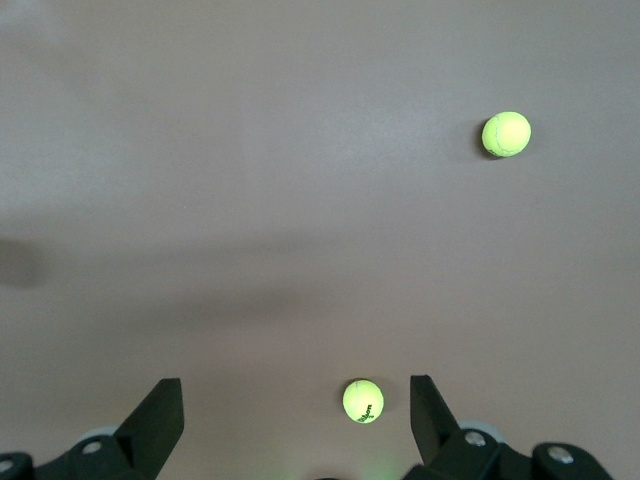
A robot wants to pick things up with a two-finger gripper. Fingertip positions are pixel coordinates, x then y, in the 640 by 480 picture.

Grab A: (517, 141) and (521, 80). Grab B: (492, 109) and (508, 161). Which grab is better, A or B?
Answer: B

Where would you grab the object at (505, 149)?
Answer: [[499, 107], [507, 162]]

